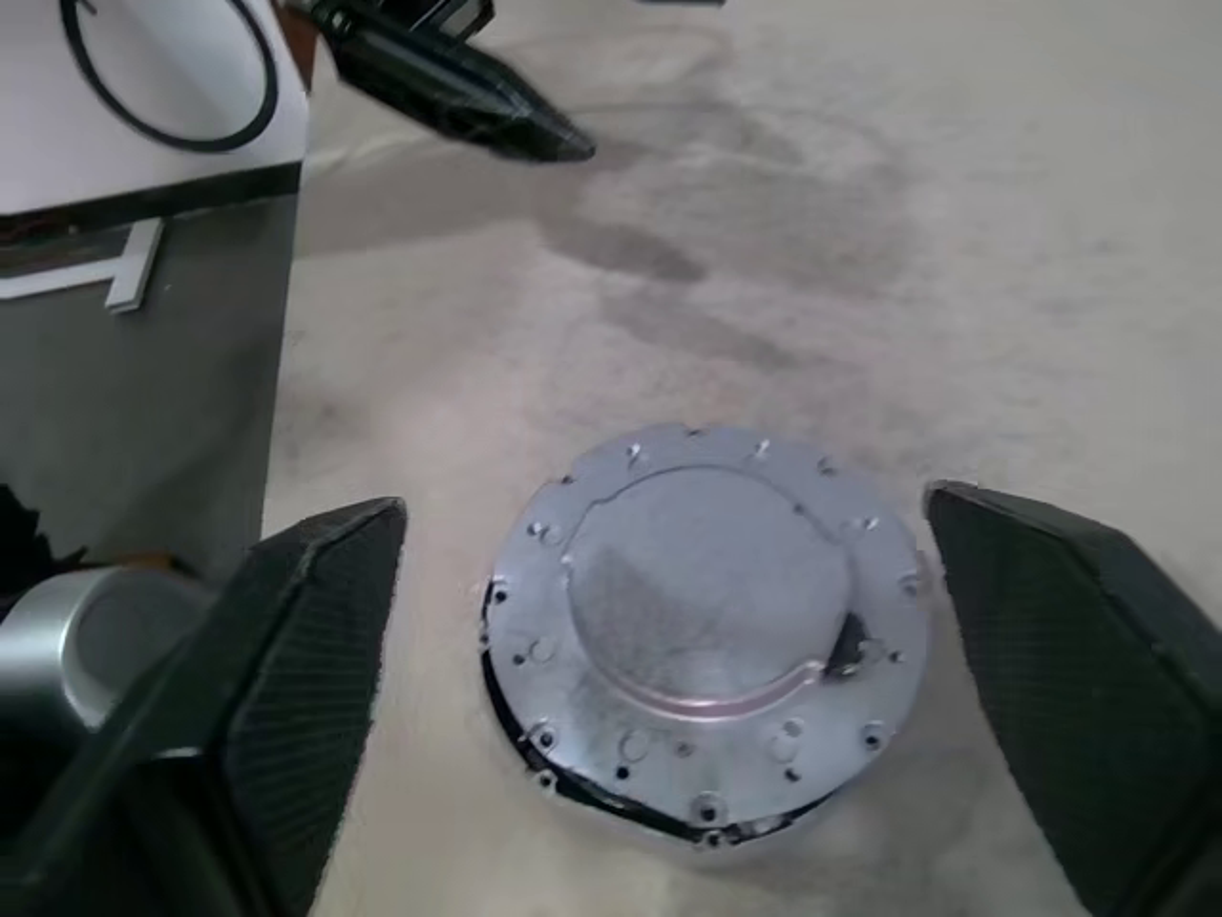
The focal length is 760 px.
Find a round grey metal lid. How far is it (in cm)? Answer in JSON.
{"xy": [707, 629], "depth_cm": 13.9}
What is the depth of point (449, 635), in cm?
19.6
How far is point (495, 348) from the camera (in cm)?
25.4
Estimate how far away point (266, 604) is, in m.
0.067
